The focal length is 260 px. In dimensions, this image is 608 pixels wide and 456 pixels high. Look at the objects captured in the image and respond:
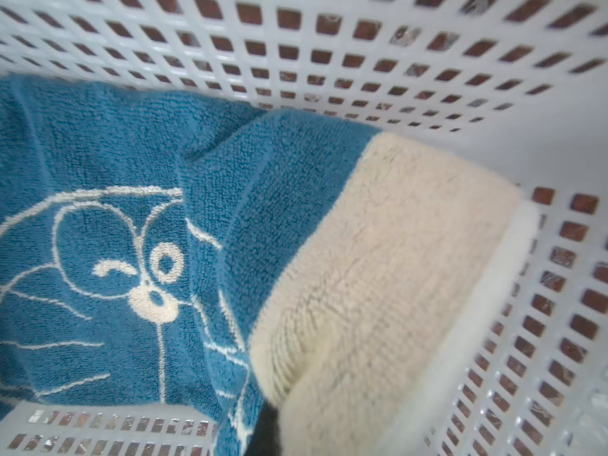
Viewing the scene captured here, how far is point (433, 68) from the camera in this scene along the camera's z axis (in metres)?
0.096

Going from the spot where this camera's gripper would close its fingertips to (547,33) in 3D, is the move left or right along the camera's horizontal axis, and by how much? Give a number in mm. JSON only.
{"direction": "right", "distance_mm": 76}

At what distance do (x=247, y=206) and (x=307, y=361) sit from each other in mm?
51

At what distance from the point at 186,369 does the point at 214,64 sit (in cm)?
15.9

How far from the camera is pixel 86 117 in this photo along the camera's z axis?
104 millimetres

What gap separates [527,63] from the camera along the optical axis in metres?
0.088

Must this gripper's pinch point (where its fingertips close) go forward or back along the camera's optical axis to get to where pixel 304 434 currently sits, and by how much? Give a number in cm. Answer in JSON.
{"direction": "back", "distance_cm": 3.2}

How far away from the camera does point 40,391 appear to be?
159 millimetres

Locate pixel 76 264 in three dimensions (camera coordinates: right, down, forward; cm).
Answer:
(-11.9, 1.8, 13.0)

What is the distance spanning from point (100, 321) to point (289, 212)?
142 millimetres

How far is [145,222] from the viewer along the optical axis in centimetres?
12.2

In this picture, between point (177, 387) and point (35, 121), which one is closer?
point (35, 121)

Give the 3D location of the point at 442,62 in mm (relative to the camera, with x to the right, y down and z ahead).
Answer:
(49, -55, 93)

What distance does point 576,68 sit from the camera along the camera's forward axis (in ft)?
0.282

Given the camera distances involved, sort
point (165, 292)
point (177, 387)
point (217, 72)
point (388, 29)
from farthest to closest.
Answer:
1. point (177, 387)
2. point (165, 292)
3. point (217, 72)
4. point (388, 29)

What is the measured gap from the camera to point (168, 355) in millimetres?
153

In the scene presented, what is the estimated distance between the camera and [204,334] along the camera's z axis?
0.116 m

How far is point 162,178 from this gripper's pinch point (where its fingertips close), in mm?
95

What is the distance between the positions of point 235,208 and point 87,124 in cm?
7.4

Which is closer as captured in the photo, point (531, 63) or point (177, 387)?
point (531, 63)

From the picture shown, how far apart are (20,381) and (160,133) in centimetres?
19.1

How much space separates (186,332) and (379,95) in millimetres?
152

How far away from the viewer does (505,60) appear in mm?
90

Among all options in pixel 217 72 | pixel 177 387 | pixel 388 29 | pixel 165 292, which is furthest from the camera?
pixel 177 387

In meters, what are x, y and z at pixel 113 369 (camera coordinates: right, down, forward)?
(-0.123, 0.086, 0.162)

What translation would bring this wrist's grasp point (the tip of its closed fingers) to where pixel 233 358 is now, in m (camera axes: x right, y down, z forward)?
(-0.028, 0.003, 0.017)
